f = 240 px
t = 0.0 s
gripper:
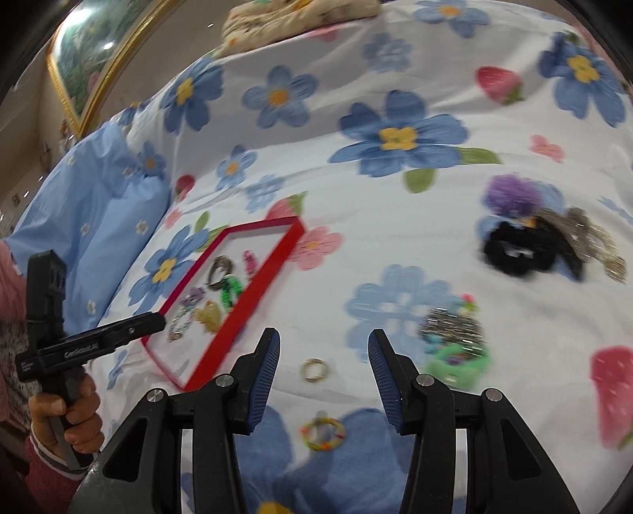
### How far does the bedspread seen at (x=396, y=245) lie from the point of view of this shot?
Approximately 27.2 centimetres.

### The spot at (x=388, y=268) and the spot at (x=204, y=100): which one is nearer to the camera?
The spot at (x=388, y=268).

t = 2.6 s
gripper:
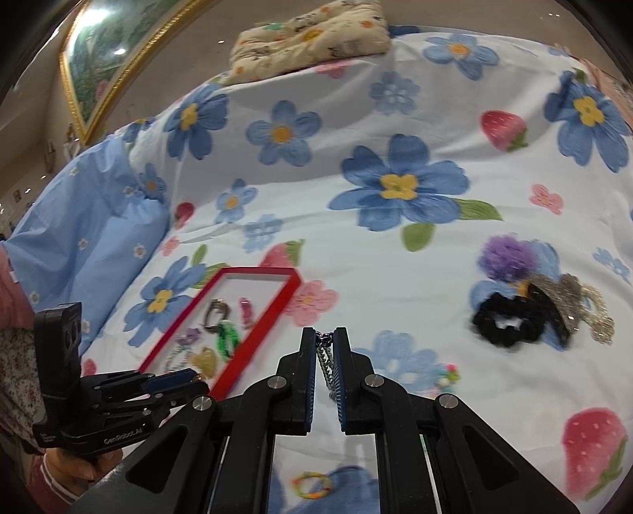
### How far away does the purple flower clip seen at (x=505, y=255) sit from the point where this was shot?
Approximately 24.0 centimetres.

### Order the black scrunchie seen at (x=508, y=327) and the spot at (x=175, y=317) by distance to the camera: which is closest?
The black scrunchie seen at (x=508, y=327).

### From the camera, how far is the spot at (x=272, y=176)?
Approximately 56.6 centimetres.

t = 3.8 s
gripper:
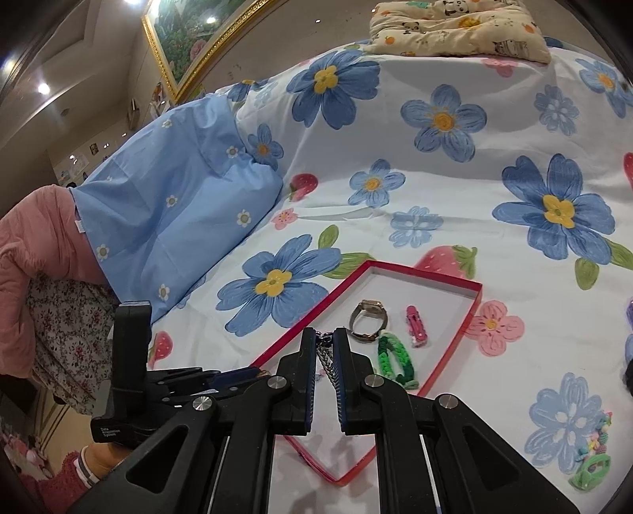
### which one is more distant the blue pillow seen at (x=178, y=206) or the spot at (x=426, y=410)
The blue pillow seen at (x=178, y=206).

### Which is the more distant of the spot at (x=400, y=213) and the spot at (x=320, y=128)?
The spot at (x=320, y=128).

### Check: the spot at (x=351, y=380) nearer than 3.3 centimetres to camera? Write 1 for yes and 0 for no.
0

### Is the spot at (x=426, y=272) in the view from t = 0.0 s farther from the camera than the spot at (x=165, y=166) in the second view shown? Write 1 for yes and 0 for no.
0

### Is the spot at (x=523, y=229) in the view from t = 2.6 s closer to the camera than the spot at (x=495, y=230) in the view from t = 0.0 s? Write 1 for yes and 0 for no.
0

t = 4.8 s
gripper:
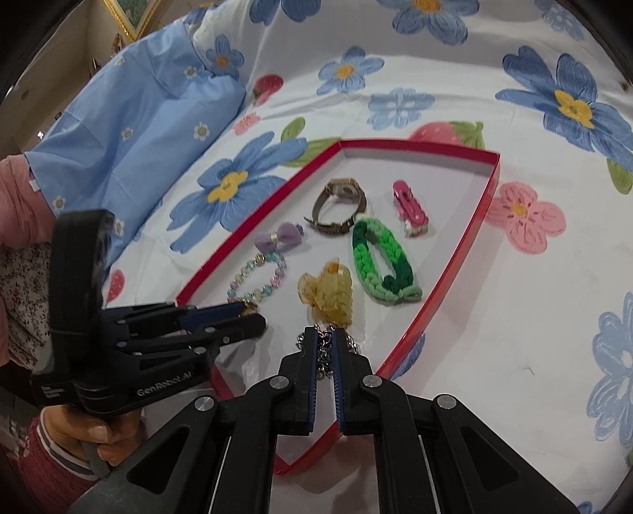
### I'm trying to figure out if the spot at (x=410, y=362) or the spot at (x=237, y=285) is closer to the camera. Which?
The spot at (x=410, y=362).

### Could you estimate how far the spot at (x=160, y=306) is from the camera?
Approximately 17.4 centimetres.

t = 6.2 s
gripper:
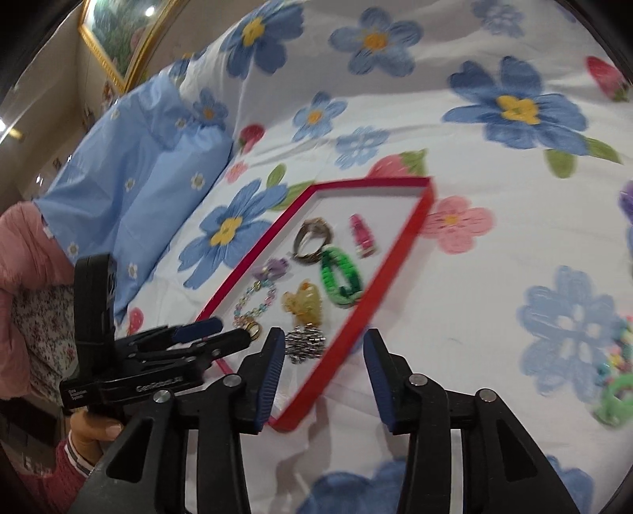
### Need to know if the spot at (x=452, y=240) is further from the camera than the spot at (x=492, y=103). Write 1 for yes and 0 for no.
0

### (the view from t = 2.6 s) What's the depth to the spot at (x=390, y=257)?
Approximately 34.2 centimetres.

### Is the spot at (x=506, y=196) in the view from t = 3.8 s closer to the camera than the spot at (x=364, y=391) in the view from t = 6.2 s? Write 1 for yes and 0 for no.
0

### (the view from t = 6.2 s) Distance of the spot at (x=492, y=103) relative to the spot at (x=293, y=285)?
Approximately 45.2 centimetres.

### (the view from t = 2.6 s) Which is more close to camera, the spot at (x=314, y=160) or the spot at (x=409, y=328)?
The spot at (x=409, y=328).

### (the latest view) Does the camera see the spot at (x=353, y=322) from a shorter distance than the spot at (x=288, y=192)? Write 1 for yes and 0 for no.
1

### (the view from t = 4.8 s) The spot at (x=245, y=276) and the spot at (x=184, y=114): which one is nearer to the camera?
The spot at (x=245, y=276).

